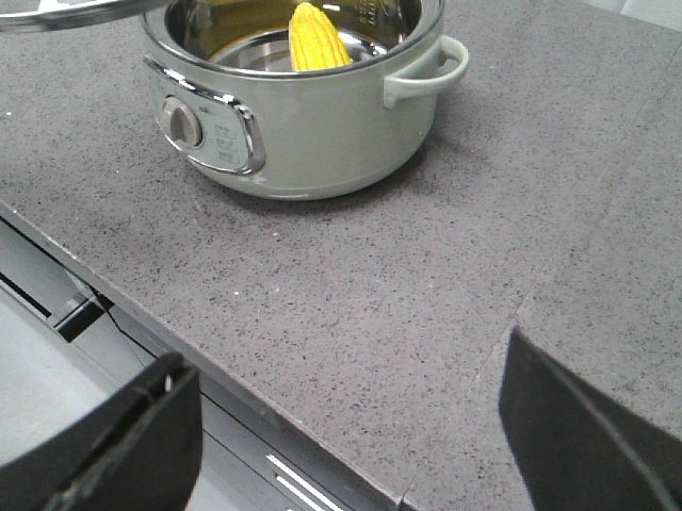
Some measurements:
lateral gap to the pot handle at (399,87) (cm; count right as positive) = 3.7
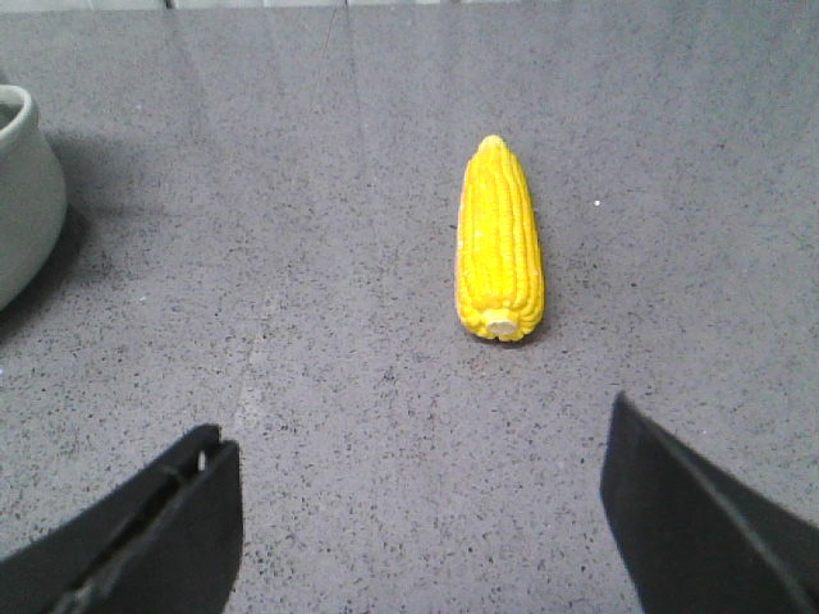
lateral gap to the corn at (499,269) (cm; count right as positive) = 4.9
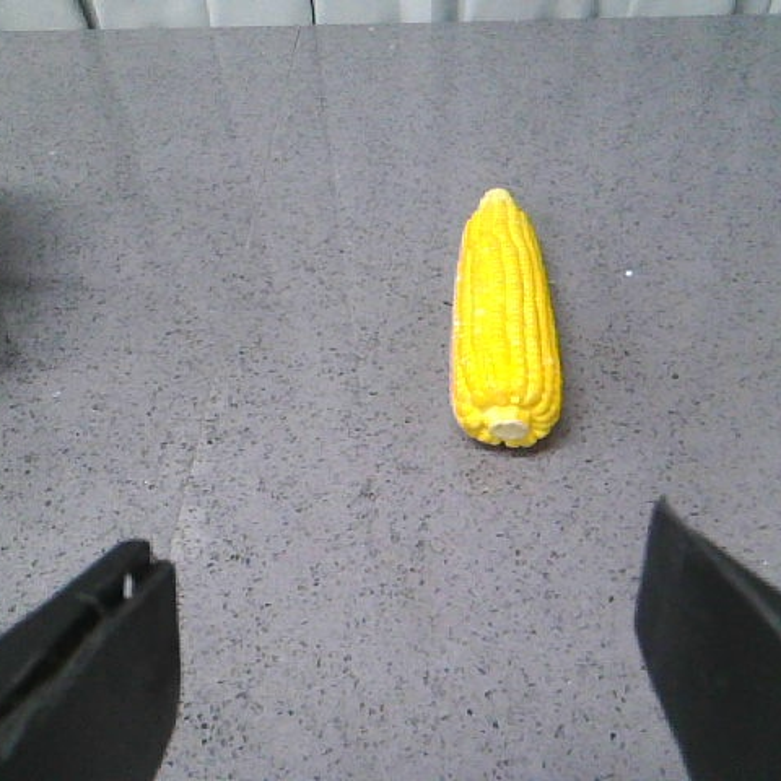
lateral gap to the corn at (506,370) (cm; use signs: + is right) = 4.9
